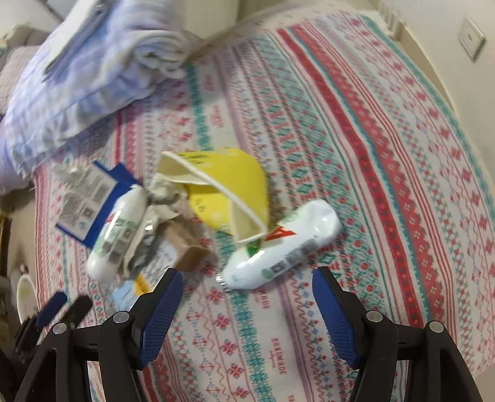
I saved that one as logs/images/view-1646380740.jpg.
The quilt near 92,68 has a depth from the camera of nineteen centimetres.
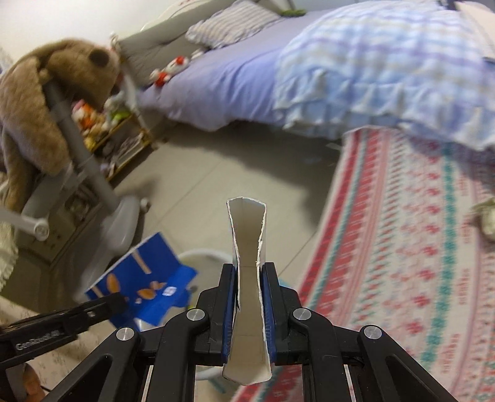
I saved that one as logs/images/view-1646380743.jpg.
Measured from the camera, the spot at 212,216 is eighty-two centimetres away.
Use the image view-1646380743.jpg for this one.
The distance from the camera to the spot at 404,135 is twenty-five centimetres.
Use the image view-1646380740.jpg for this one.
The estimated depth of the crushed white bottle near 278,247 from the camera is seventeen centimetres.
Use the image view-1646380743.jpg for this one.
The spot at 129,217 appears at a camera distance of eighty-five centimetres.
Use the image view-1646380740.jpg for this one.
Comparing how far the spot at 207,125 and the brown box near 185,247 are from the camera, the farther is the spot at 207,125.
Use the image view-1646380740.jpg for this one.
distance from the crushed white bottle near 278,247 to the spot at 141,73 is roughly thirty centimetres
